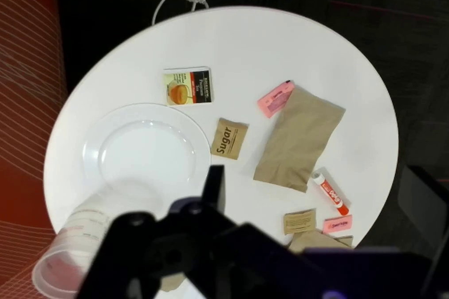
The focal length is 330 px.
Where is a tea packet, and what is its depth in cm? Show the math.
Position in the image: (189, 87)
Endpoints: (166, 87), (209, 84)
Span in pixels = √((209 − 166)² + (87 − 84)²) = 43 px
Actual span ≈ 6.1 cm
Distance = focal length × actual span / span in pixels = 330 × 6.1 / 43 = 46.8 cm
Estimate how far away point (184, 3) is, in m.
1.103
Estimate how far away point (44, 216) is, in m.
0.793
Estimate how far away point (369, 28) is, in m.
1.286
